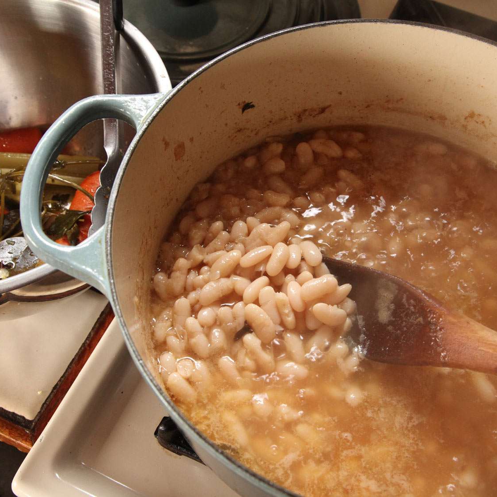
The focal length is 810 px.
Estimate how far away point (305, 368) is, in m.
0.52
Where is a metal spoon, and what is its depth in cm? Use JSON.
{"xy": [7, 260], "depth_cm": 59.7}
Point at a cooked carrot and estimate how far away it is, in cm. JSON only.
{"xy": [7, 142], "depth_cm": 68.5}
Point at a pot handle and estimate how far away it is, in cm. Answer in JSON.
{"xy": [40, 167], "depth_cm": 44.7}
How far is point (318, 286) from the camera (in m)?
0.52
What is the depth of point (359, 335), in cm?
53.5
